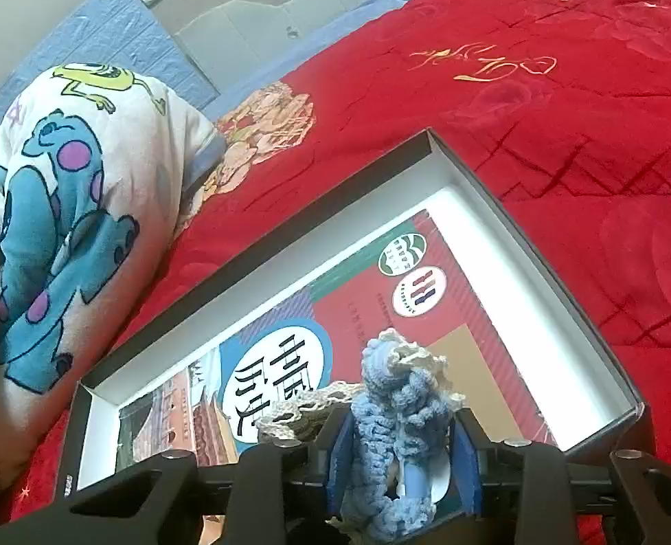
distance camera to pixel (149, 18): 101.0 cm
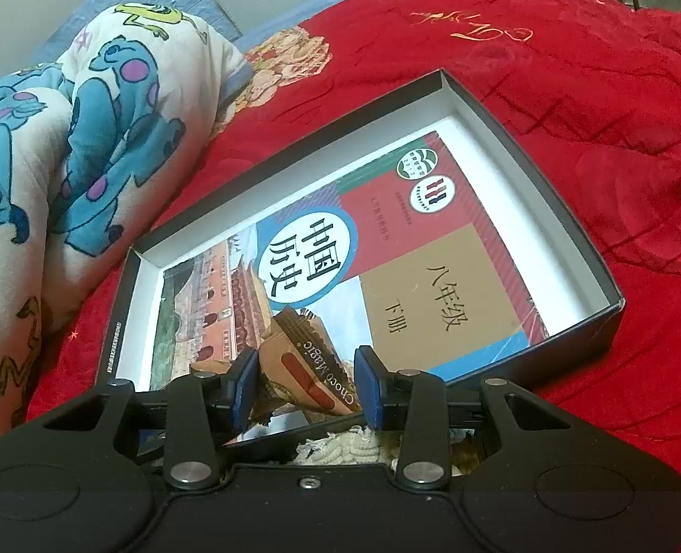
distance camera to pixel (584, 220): 18.1 cm
